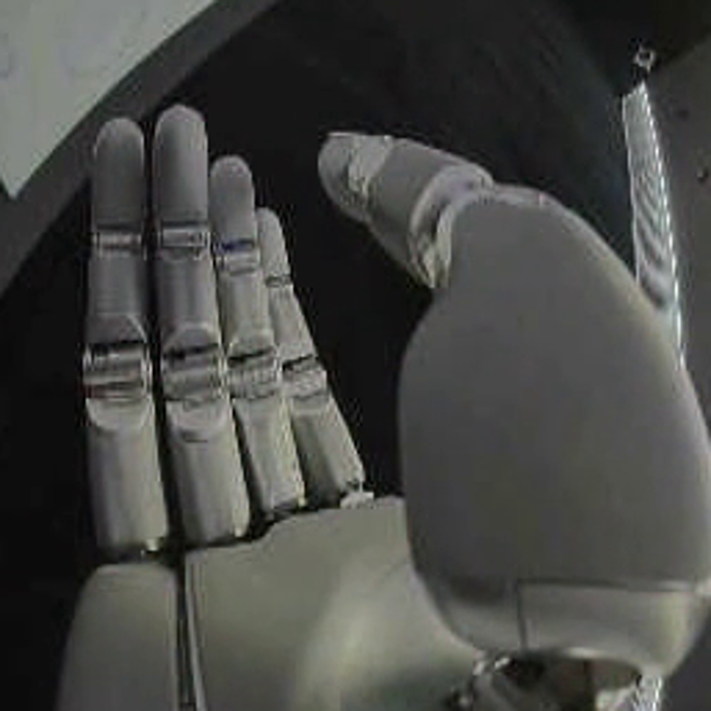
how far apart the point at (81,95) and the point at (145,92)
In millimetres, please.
Looks like 108 mm.
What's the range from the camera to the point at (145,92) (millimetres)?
Depth: 259 mm.
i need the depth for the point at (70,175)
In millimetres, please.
Depth: 228 mm.
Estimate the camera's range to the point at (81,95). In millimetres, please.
168 mm.
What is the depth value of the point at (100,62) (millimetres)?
Roughly 164 mm from the viewpoint.
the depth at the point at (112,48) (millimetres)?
It's about 166 mm away.
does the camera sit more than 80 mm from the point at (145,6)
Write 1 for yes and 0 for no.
1
